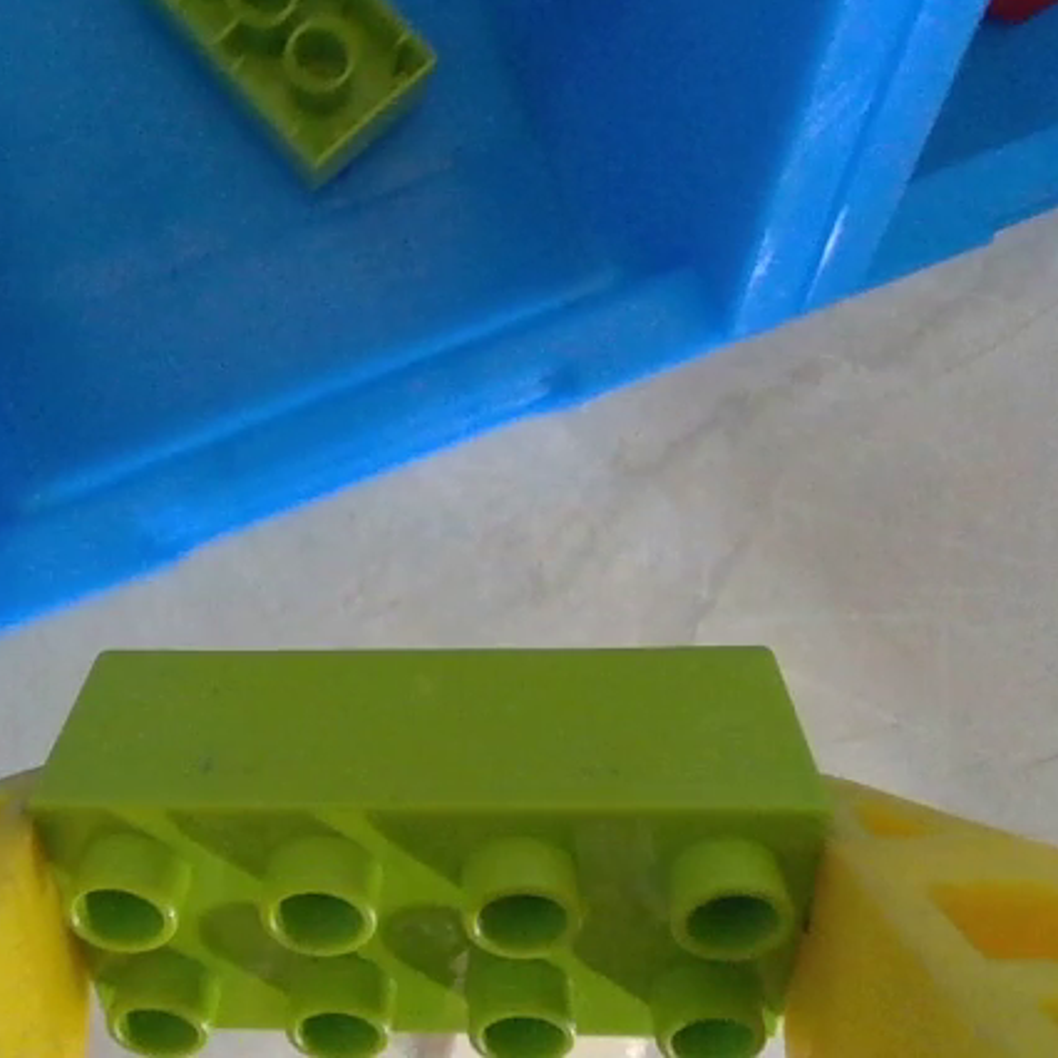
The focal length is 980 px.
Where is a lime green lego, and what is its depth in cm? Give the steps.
Position in the image: (341, 848)
Endpoints: (48, 853), (818, 853)
Span in pixels = 818 - 48 = 770 px
True span ≈ 6.2 cm
Distance = focal length * true span / span in pixels = 980 * 6.2 / 770 = 7.9 cm
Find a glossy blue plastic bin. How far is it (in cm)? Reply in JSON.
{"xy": [3, 324], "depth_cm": 19.9}
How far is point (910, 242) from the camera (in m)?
0.166
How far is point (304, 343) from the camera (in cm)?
20.6
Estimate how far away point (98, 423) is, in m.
0.201
